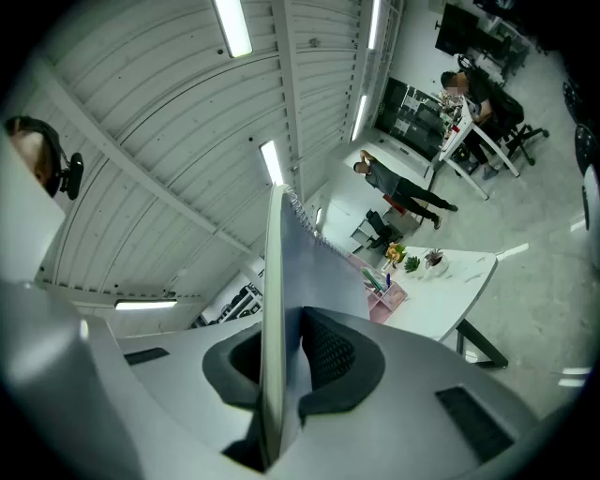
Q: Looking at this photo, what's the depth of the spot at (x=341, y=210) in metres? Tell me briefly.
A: 4.86 meters.
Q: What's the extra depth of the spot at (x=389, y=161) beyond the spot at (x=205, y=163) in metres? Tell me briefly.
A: 1.90 meters.
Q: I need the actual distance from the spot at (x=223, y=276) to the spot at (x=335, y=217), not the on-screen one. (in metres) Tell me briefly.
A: That's roughly 4.36 meters.
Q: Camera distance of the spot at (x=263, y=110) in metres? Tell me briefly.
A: The camera is 1.50 meters from the spot at (x=263, y=110).
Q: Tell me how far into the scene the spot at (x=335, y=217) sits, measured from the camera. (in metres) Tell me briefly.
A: Estimated at 5.42 meters.
